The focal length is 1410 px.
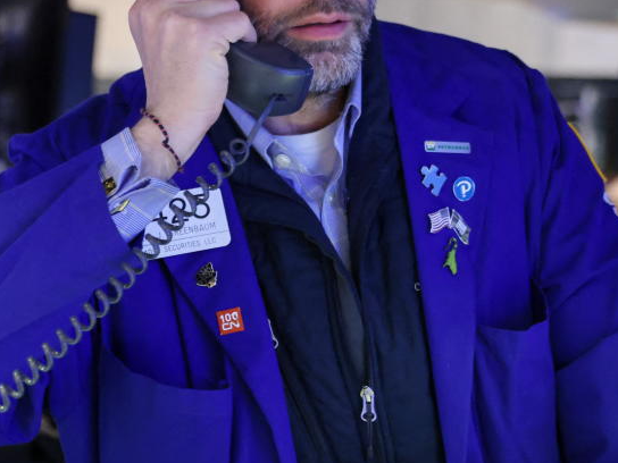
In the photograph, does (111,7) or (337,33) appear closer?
(337,33)

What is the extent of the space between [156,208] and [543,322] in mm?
430

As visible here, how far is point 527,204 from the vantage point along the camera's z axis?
156 cm

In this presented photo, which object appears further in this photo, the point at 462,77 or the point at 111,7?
the point at 111,7

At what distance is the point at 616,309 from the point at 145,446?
1.69 feet

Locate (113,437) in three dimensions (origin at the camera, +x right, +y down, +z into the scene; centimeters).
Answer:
(-20, 21, 147)

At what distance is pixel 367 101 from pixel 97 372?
42 cm

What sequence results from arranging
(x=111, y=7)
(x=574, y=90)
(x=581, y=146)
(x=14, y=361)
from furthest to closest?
1. (x=111, y=7)
2. (x=574, y=90)
3. (x=581, y=146)
4. (x=14, y=361)

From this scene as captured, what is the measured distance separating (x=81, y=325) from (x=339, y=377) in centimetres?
27

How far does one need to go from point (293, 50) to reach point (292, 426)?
0.40 metres

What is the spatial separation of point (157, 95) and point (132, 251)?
6.2 inches

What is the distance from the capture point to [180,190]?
4.64 feet

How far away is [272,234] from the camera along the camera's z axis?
1.51 metres

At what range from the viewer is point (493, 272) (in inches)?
60.1

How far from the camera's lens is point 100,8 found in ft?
23.6

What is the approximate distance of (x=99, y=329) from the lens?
4.90 ft

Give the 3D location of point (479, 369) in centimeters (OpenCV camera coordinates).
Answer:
(18, 14, 148)

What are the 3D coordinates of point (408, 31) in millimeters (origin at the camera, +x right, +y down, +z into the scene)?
(120, -242, 1703)

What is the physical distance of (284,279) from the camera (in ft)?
4.87

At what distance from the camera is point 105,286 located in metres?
1.44

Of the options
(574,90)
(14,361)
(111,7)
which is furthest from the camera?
(111,7)

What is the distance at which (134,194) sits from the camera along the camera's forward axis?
4.50ft

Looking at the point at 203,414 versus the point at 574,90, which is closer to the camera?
the point at 203,414
